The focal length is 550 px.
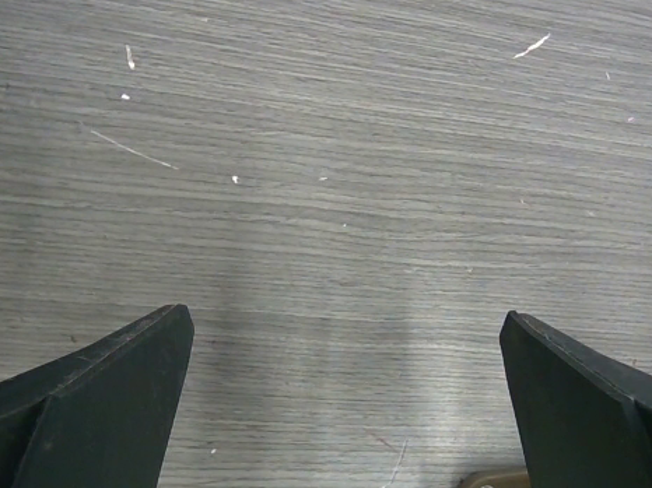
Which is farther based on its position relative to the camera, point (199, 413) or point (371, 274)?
point (371, 274)

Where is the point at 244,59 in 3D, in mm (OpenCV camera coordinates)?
(-35, -80, 241)

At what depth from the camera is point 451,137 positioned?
24.9cm

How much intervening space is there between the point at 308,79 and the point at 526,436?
176 mm

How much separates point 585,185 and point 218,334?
0.595 feet

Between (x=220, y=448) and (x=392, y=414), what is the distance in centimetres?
6.9

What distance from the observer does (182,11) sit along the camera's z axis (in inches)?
9.47

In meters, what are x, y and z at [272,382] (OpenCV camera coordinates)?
(-0.021, 0.054, 0.215)

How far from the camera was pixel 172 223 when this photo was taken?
22.2 cm

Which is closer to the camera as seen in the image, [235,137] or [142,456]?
[142,456]

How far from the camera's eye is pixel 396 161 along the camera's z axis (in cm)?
24.2

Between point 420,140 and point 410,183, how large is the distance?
0.070ft

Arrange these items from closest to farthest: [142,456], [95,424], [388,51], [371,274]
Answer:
1. [95,424]
2. [142,456]
3. [371,274]
4. [388,51]

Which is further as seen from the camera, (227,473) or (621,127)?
(621,127)

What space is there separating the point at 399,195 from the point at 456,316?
0.058 m

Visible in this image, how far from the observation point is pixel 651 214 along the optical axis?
0.844ft

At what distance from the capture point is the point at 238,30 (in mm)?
243

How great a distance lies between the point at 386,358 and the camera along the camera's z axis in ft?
0.735

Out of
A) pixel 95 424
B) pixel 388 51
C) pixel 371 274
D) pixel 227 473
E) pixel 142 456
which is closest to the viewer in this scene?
pixel 95 424

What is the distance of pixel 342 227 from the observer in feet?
0.763

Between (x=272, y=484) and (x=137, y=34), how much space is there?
19.1 centimetres

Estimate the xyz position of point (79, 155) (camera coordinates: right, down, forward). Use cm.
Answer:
(-9.8, -3.5, 22.2)

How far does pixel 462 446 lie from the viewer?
0.221m
